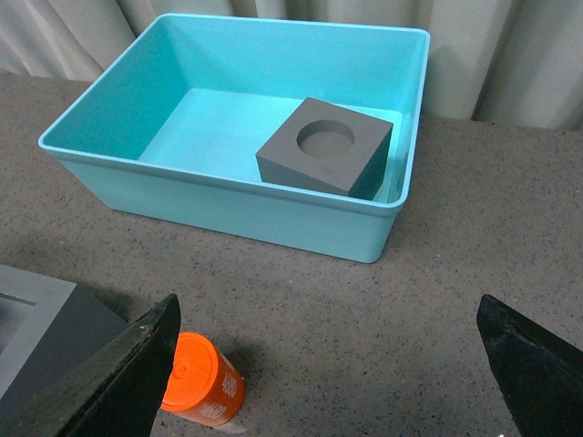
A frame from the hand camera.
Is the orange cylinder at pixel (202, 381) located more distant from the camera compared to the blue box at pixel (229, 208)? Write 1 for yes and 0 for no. 0
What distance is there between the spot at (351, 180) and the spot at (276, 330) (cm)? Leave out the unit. 14
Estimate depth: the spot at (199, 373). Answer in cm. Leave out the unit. 21
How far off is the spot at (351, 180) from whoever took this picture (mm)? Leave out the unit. 287
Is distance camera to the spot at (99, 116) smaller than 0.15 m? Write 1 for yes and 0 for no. 0
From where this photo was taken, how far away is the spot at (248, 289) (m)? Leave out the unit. 0.33
